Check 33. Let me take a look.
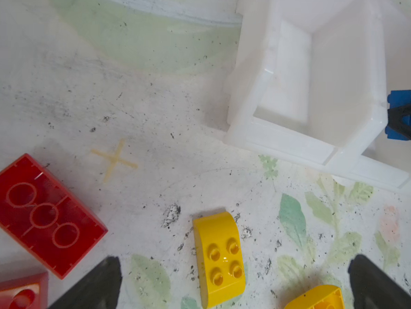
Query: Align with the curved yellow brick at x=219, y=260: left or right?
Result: left
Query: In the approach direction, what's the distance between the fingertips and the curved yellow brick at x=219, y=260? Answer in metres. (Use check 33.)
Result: 0.057
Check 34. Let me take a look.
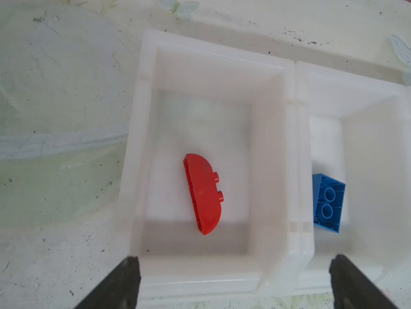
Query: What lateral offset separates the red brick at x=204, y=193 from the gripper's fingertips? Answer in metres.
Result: 0.026 to the left
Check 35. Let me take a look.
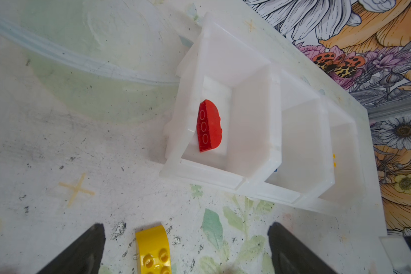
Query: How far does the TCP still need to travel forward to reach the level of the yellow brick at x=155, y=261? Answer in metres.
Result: 0.041
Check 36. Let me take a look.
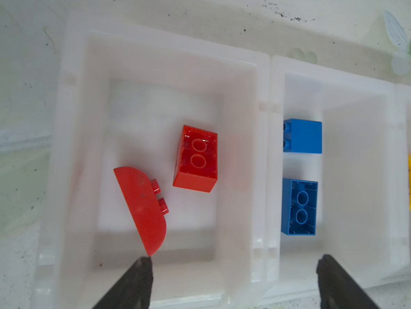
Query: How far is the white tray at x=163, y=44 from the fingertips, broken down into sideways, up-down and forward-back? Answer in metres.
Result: 0.041 to the left, 0.071 up, 0.086 forward
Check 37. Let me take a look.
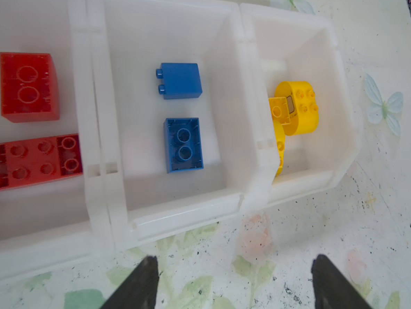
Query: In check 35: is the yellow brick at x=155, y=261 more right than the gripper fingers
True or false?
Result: false
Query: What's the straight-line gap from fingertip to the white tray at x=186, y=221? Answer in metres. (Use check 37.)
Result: 0.114
